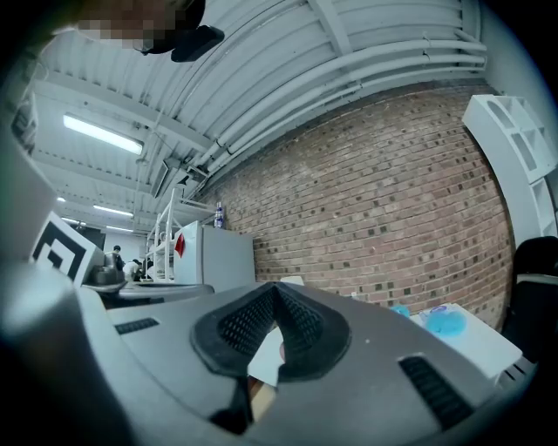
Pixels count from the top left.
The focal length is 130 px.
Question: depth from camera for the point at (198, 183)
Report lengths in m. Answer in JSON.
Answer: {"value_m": 2.03}

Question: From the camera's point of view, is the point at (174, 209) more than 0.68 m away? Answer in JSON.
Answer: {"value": true}

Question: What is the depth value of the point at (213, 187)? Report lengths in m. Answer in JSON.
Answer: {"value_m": 2.03}

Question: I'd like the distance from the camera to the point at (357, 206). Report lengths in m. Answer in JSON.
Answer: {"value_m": 0.82}

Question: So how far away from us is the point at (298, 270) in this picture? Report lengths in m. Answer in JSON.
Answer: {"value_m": 0.97}

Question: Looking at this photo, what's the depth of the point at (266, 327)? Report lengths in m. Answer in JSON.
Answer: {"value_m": 0.09}

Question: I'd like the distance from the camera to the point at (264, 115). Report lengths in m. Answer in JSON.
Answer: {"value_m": 1.25}

